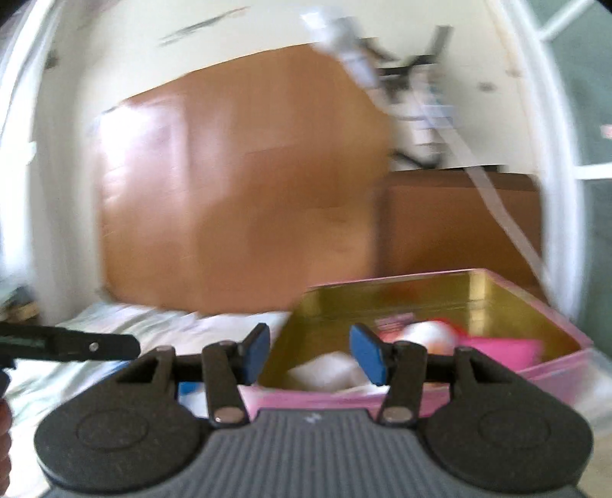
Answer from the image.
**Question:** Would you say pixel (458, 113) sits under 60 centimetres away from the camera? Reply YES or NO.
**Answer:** YES

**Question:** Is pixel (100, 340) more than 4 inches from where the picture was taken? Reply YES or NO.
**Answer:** YES

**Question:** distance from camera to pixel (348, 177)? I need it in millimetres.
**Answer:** roughly 482 millimetres

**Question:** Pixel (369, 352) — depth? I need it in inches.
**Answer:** roughly 4.0 inches

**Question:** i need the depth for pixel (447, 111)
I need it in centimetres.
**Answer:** roughly 38.9 centimetres

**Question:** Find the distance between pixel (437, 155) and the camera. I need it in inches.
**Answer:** roughly 17.9 inches

